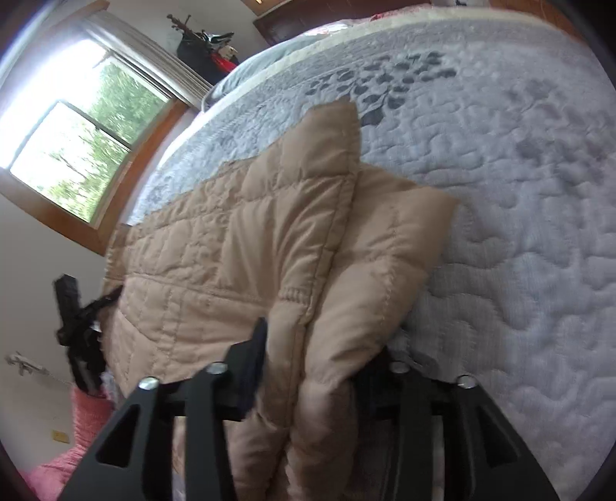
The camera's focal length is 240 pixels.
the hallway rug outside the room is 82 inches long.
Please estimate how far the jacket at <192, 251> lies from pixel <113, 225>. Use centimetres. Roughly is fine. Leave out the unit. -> 158
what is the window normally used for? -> letting in light and fresh air
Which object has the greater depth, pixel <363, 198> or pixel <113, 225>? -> pixel <113, 225>
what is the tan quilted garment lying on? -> it's lying on a grey quilted bed cover with a leaf pattern.
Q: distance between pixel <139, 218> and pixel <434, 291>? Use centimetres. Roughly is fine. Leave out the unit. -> 75
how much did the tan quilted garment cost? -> i can't tell its price from the photo.
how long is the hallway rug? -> the hallway rug is 82 inches long.
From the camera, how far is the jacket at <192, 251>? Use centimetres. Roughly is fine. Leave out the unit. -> 17
